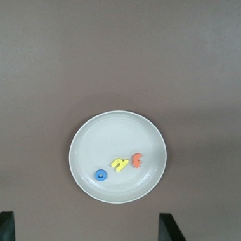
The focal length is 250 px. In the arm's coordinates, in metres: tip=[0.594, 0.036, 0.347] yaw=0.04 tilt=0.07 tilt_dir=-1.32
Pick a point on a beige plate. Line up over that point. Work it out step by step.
Beige plate: at (116, 132)
Spot straight below the gripper: (95, 127)
Error right in the image ~ 0.043 m
Error up in the image ~ -0.010 m
Image right, in the arm's axes = (cos(yaw), sin(yaw)) = (cos(0.04), sin(0.04)) = (0.999, 0.040)
Image up, in the arm's axes = (-sin(yaw), cos(yaw)) = (-0.040, 0.999)
Move = error right * image right + error up * image up = 0.043 * (0.999, 0.040) + (-0.010) * (-0.040, 0.999) = (0.043, -0.008) m
Target = tip + move = (0.594, 0.036) + (0.043, -0.008) = (0.637, 0.028) m
Distance to move = sqrt(0.043**2 + (-0.008)**2) = 0.044 m
Lined up to begin with (within 0.02 m)? 0.044 >= 0.02, so no
